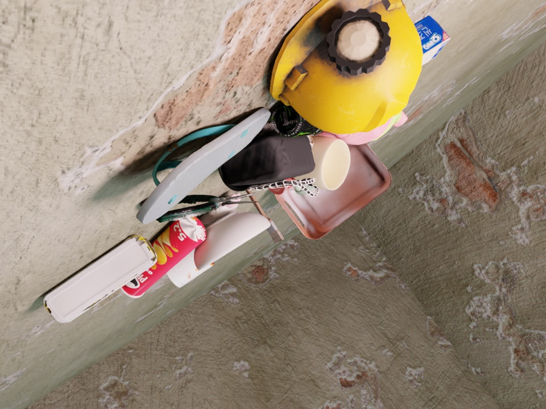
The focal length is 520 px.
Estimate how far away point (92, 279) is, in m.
0.898
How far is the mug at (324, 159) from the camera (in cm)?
100.7
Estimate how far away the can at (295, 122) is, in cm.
82.6
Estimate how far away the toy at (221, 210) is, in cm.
110.6
